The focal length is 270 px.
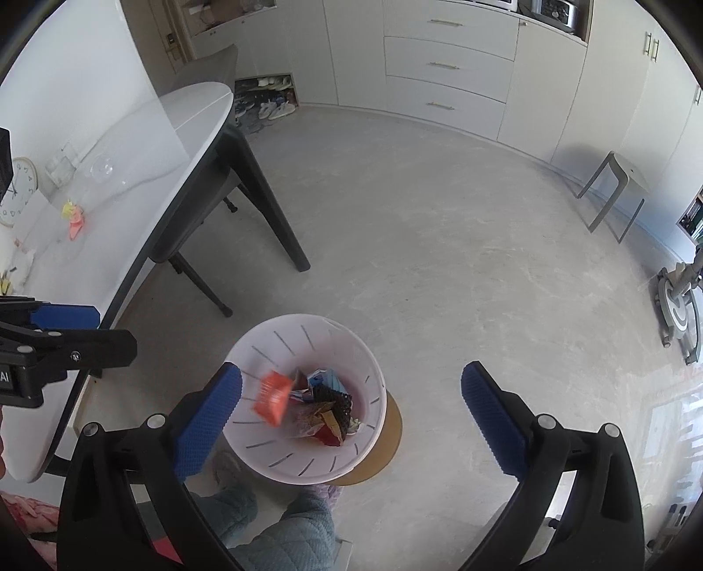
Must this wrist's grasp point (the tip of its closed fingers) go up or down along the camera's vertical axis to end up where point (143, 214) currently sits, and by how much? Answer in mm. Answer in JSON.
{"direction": "up", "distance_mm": 123}

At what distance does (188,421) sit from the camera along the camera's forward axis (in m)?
0.063

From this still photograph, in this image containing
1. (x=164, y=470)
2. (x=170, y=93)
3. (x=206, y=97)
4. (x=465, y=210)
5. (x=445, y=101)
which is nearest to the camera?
(x=164, y=470)

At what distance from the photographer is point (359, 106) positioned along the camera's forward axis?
166.8 centimetres

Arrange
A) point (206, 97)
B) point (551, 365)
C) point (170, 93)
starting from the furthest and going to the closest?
point (551, 365), point (170, 93), point (206, 97)

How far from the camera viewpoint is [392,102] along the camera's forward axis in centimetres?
152.4

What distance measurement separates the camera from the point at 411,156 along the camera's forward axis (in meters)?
1.374

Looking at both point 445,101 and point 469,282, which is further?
point 445,101

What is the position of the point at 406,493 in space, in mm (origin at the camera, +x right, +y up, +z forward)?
(173, -629, 650)

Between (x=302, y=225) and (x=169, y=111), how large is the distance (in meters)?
0.787

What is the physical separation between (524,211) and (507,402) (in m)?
1.412

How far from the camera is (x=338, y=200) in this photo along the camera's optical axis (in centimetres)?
123.7

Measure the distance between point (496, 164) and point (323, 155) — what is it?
103.7 centimetres

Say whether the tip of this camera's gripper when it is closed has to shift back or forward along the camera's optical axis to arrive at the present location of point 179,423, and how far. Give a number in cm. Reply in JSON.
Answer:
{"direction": "back", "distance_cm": 6.7}

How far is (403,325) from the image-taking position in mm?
917

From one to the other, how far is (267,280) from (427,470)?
90.9 centimetres

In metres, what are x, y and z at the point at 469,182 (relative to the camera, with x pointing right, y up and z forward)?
(0.623, 0.562, 1.246)

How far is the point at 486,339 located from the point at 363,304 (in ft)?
1.522

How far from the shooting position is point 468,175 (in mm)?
1275

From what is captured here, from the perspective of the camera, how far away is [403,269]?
102.3 centimetres

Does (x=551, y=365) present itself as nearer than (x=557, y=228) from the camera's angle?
Yes

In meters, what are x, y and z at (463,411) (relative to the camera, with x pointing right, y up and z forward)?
(0.362, -0.390, 0.756)

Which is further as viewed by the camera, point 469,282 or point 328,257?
point 328,257

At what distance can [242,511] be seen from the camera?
0.518m

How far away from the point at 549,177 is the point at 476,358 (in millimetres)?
1323

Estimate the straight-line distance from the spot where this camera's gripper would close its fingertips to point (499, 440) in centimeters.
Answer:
7.8

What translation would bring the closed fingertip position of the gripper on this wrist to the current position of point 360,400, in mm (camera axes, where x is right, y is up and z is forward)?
(20, -191, 396)
